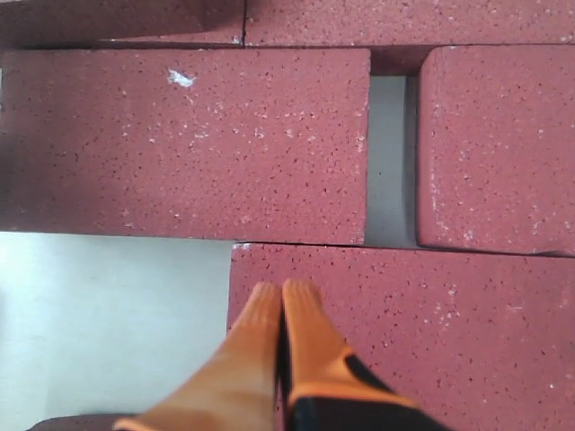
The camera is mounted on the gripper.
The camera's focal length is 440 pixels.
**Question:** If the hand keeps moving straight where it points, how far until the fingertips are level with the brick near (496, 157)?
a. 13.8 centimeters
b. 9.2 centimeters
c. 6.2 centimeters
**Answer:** a. 13.8 centimeters

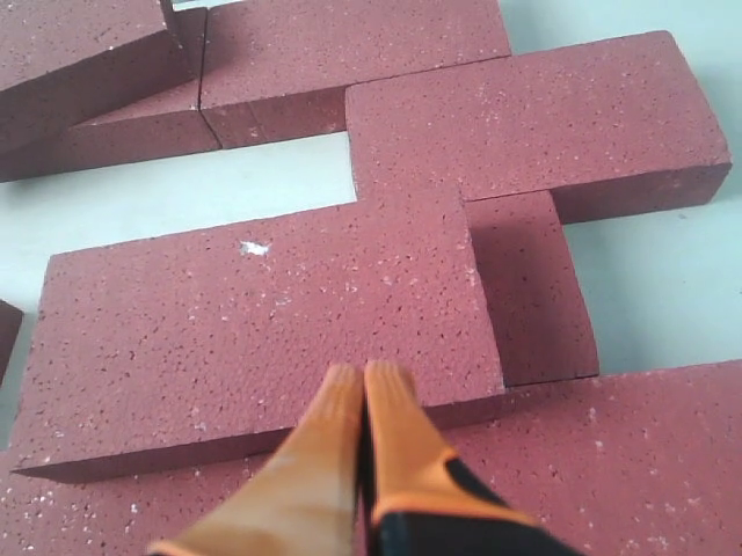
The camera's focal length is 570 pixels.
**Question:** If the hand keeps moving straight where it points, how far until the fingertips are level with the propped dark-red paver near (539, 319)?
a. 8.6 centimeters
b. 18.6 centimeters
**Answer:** b. 18.6 centimeters

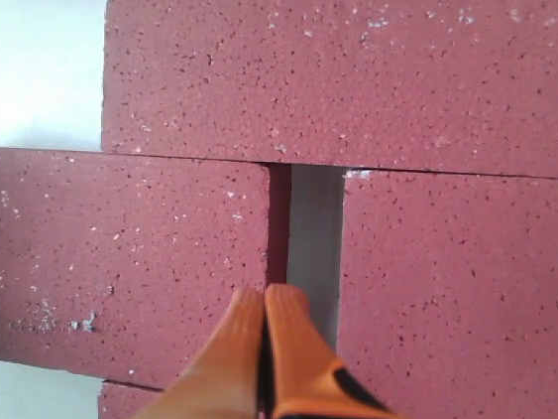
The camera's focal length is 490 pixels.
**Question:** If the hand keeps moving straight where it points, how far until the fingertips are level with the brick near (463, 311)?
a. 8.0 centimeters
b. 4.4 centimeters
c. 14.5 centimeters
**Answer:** a. 8.0 centimeters

